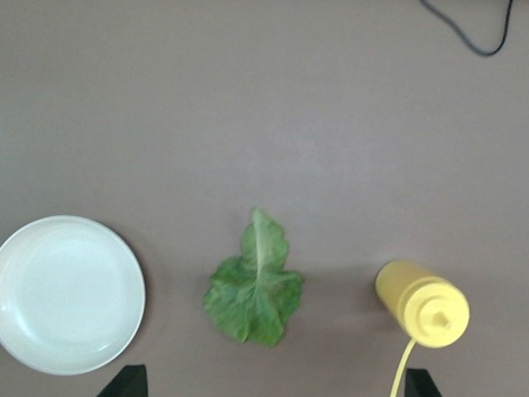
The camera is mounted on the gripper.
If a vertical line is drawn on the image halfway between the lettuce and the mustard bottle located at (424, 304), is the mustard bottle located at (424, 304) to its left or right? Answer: Right
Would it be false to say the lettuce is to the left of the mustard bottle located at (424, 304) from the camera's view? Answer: No
